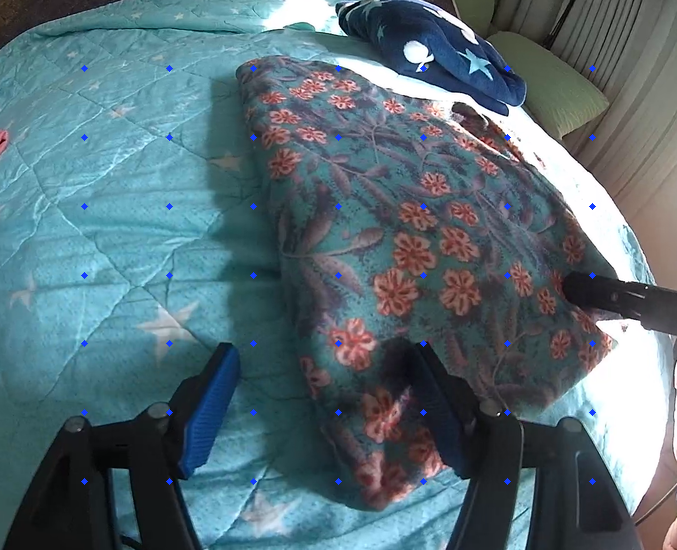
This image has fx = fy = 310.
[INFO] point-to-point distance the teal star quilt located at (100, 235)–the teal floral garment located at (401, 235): 155 millimeters
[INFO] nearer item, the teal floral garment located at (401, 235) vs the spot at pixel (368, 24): the teal floral garment located at (401, 235)
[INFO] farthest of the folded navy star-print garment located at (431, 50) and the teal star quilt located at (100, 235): the folded navy star-print garment
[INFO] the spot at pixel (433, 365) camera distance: 96 millimeters
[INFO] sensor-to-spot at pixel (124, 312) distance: 113 millimeters
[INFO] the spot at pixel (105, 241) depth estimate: 128 millimeters
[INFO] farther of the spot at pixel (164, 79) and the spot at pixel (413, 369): the spot at pixel (164, 79)
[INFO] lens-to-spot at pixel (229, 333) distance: 122 millimeters
